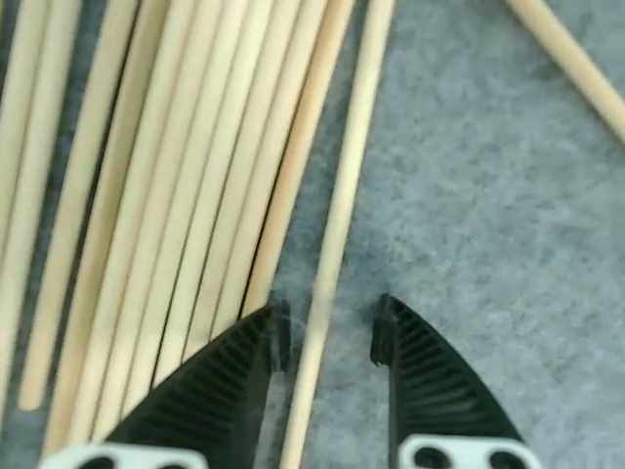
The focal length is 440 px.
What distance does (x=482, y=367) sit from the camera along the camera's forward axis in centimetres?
12.9

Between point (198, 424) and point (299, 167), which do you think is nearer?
point (198, 424)

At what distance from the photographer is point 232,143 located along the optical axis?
11.0cm

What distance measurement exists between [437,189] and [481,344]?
0.155ft

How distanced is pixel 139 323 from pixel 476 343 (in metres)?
0.093

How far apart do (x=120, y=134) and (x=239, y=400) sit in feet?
0.226

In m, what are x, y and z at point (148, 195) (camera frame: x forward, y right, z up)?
(0.111, -0.044, 0.010)

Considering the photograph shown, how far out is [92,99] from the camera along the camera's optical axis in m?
0.105

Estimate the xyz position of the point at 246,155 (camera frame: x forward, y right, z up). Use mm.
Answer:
(111, -19, 20)

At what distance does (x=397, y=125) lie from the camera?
0.368 ft

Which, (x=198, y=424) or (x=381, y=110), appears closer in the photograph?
(x=198, y=424)

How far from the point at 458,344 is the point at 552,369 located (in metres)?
0.030

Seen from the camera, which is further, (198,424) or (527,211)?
(527,211)

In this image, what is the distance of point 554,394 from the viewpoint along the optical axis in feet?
0.434

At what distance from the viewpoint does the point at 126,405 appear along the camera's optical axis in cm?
12.1

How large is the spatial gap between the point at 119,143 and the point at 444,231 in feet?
0.282

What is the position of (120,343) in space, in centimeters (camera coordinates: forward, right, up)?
(11.7, -5.4, -2.9)

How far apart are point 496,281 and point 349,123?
6.0cm

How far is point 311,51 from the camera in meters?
0.107

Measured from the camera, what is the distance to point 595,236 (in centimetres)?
12.3

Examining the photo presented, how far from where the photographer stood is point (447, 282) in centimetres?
12.2
